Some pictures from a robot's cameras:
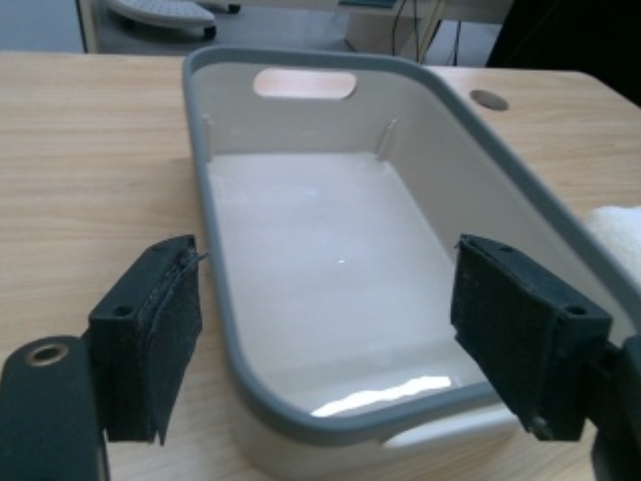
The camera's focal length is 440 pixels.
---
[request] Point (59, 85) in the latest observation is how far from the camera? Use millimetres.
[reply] ~379 millimetres
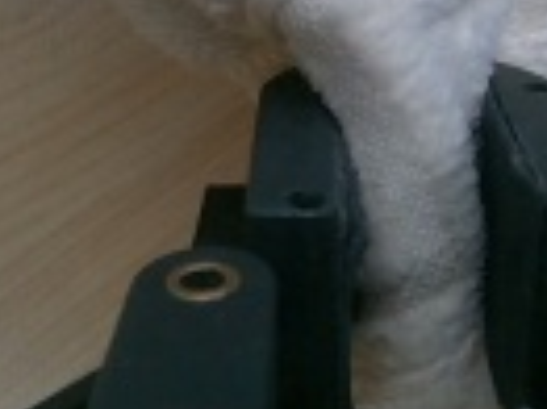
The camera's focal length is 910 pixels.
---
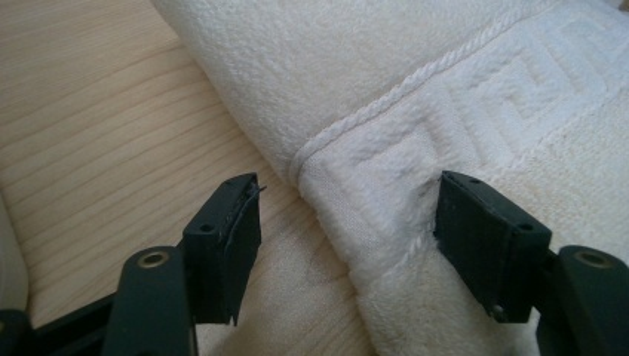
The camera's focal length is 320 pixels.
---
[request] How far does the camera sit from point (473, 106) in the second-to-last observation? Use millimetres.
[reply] ~96 millimetres
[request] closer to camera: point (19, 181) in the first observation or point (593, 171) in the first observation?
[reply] Point (19, 181) in the first observation
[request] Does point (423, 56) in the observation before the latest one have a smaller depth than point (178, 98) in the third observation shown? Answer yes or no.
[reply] Yes
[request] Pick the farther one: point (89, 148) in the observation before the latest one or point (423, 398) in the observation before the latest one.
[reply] Point (89, 148) in the observation before the latest one
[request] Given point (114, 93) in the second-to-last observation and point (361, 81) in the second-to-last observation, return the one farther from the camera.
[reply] Point (114, 93) in the second-to-last observation
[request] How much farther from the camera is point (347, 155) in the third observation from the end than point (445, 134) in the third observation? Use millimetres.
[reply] 287 millimetres
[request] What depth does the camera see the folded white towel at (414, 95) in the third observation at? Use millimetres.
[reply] ~108 millimetres
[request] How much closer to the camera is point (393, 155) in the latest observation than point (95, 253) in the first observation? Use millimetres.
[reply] 164 millimetres
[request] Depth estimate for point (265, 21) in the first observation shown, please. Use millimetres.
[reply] ~2035 millimetres
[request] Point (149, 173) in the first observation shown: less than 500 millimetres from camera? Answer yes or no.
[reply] Yes
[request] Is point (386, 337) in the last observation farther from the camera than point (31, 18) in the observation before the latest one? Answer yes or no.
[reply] No
